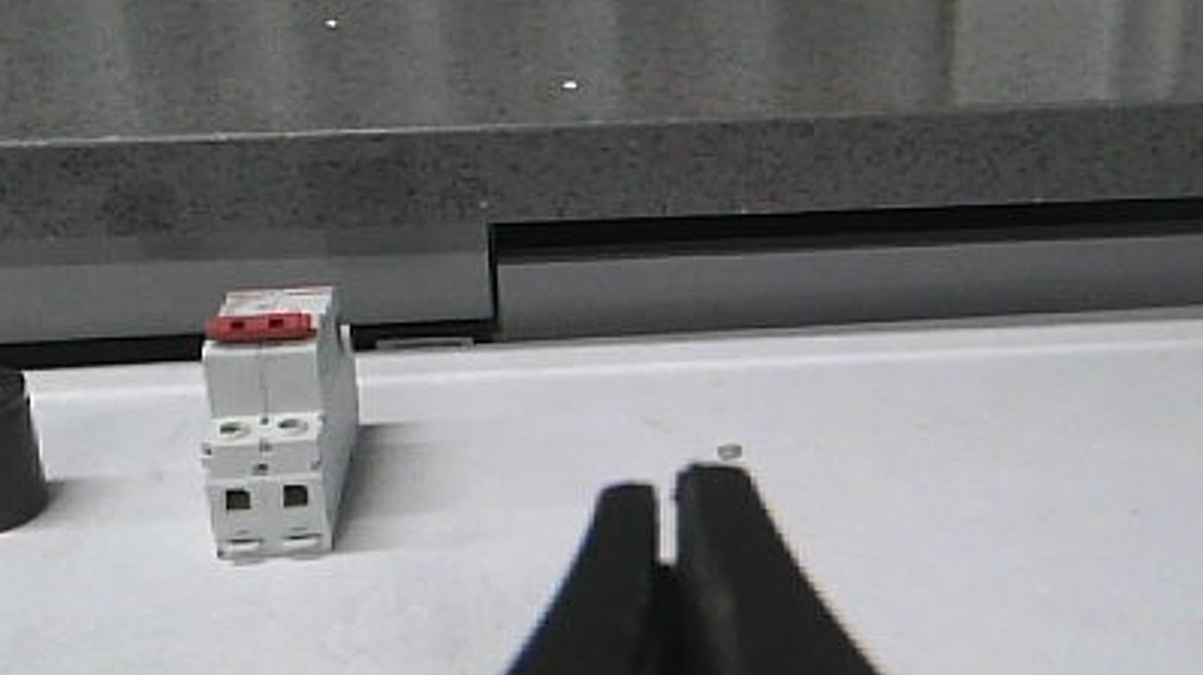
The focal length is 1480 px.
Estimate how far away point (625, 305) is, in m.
0.60
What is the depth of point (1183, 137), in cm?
56.5
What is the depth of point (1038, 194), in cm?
57.1
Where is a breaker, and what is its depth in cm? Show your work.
Location: (278, 369)
Edge pixels: (280, 290), (280, 552)
Span in pixels = 552 - 290 = 262 px
True span ~ 8.2 cm
Distance = focal length * true span / span in pixels = 1480 * 8.2 / 262 = 46.3 cm
